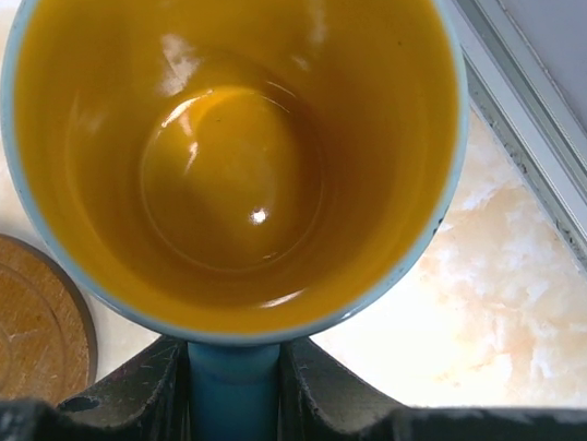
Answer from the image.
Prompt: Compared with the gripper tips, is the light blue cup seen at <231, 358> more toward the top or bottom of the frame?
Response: Bottom.

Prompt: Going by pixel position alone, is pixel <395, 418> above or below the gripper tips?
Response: Below.

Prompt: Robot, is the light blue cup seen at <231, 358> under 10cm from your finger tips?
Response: Yes.

